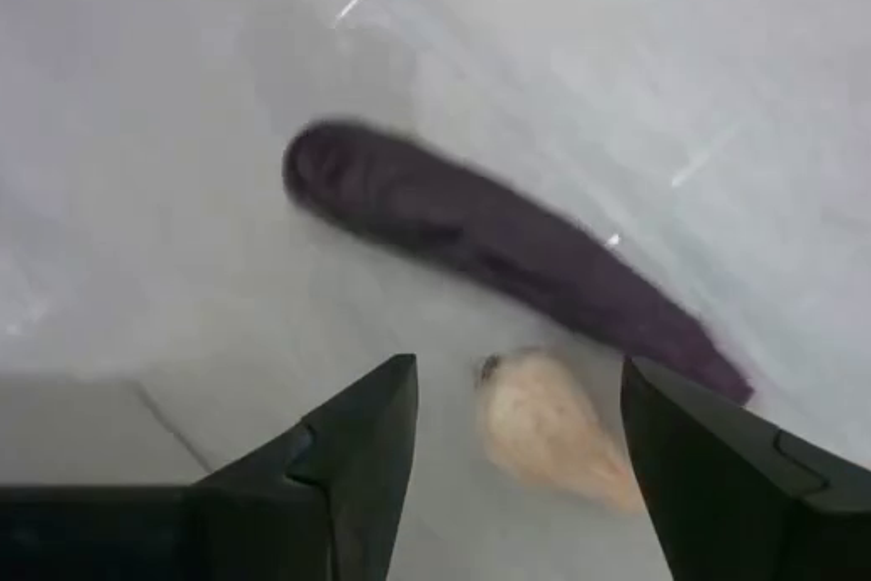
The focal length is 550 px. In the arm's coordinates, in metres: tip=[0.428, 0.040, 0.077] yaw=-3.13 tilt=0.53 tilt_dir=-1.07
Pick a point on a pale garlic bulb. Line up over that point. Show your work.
Pale garlic bulb: at (548, 430)
Spot straight below the gripper: (557, 363)
Error right in the picture ≈ -0.002 m
Error up in the picture ≈ -0.018 m
Picture right, in the arm's axes = (cos(yaw), sin(yaw)) = (cos(-3.13), sin(-3.13)) = (-1.000, -0.012)
Picture up, in the arm's axes = (-sin(yaw), cos(yaw)) = (0.012, -1.000)
Move = error right * picture right + error up * picture up = -0.002 * (-1.000, -0.012) + (-0.018) * (0.012, -1.000) = (0.002, 0.018) m
Goal = tip + move = (0.428, 0.040) + (0.002, 0.018) = (0.430, 0.058) m
Distance to move = sqrt(0.002^2 + 0.018^2) = 0.018 m
Lined up already (within 0.02 m)? 0.018 < 0.02, so yes
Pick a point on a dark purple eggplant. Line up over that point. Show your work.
Dark purple eggplant: at (504, 253)
Spot straight below the gripper: (557, 363)
Error right in the picture ≈ -0.015 m
Error up in the picture ≈ 0.033 m
Picture right, in the arm's axes = (cos(yaw), sin(yaw)) = (cos(-3.13), sin(-3.13)) = (-1.000, -0.012)
Picture up, in the arm's axes = (-sin(yaw), cos(yaw)) = (0.012, -1.000)
Move = error right * picture right + error up * picture up = -0.015 * (-1.000, -0.012) + 0.033 * (0.012, -1.000) = (0.015, -0.033) m
Goal = tip + move = (0.428, 0.040) + (0.015, -0.033) = (0.443, 0.007) m
Distance to move = sqrt(0.015^2 + (-0.033)^2) = 0.036 m
Lined up already (within 0.02 m)? 0.036 >= 0.02, so no
